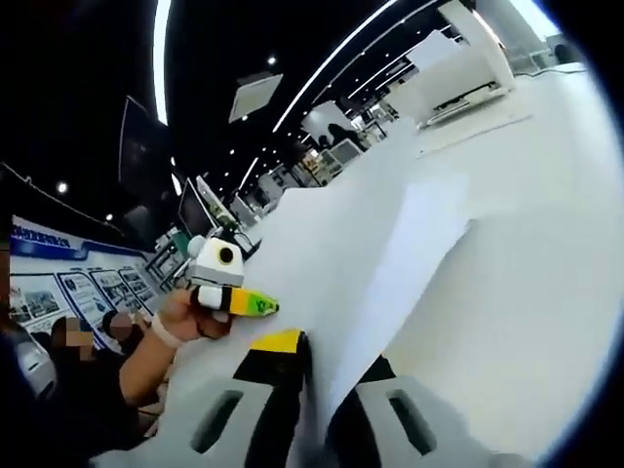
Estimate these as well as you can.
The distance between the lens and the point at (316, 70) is 133.5 inches.
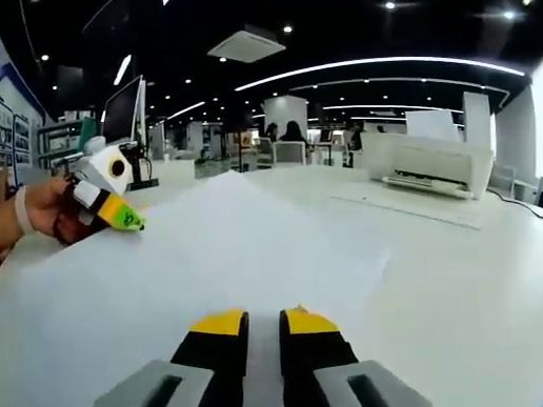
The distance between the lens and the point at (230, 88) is 195.9 inches.
